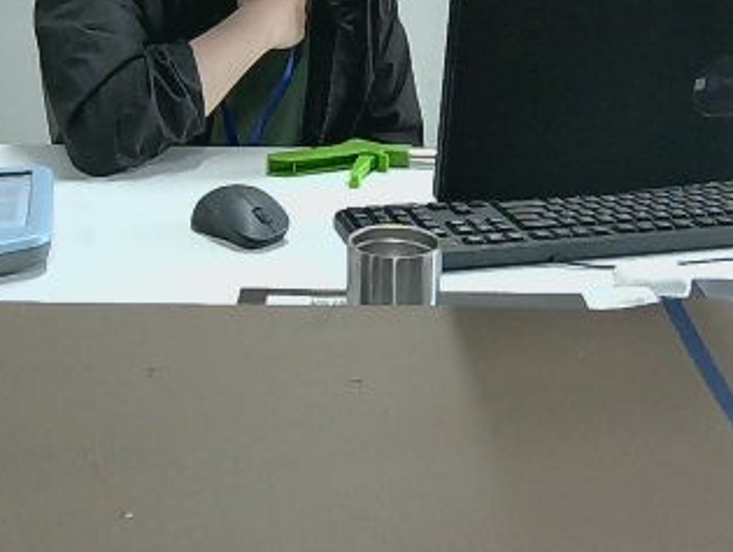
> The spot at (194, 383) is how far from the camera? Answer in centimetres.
52.0 centimetres
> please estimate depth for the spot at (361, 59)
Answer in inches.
53.2 inches
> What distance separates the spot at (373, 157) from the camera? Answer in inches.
46.9 inches
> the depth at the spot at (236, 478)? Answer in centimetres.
44.7 centimetres
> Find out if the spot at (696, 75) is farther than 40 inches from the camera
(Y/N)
N
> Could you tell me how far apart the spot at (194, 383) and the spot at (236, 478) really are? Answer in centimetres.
8.5 centimetres
